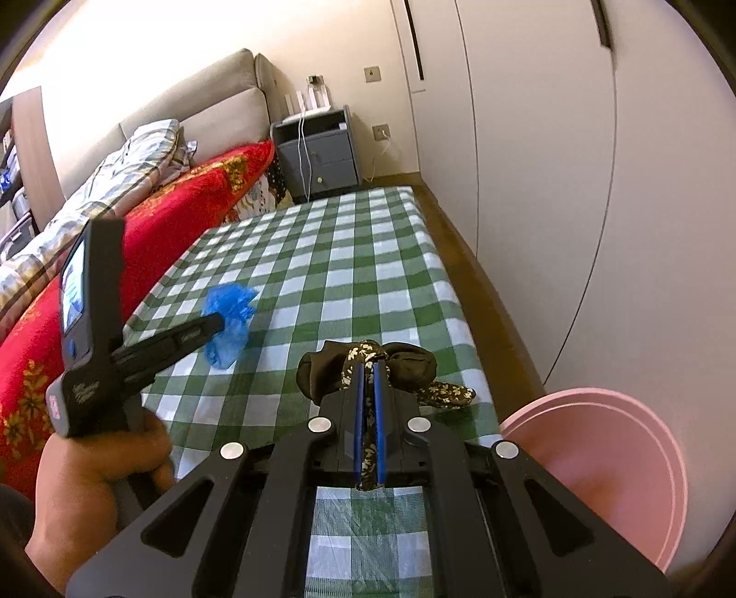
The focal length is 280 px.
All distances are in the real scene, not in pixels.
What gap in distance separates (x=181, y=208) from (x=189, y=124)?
2.824 ft

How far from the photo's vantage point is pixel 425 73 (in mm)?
751

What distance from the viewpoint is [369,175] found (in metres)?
1.461

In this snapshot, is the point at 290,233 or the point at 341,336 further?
the point at 290,233

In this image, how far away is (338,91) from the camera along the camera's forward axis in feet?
3.785

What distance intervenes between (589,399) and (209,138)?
1.473 meters

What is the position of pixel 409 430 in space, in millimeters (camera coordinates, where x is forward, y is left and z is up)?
(76, -12, -37)

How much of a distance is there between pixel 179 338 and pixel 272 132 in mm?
1198

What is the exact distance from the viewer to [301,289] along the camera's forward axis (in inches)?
13.08

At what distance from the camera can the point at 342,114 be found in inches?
40.62

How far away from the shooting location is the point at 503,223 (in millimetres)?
532

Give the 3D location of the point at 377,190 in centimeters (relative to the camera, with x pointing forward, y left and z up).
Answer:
(56.1, -2.0, 23.6)

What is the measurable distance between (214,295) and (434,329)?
217 mm

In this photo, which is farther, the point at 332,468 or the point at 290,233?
the point at 290,233

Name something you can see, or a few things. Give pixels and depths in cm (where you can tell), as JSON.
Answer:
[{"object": "pink bin", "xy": [612, 465]}, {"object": "dark floral fabric scrap", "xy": [368, 354], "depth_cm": 13.2}]

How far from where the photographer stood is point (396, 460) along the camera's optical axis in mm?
68

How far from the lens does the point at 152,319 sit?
350mm

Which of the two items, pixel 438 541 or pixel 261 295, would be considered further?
pixel 261 295
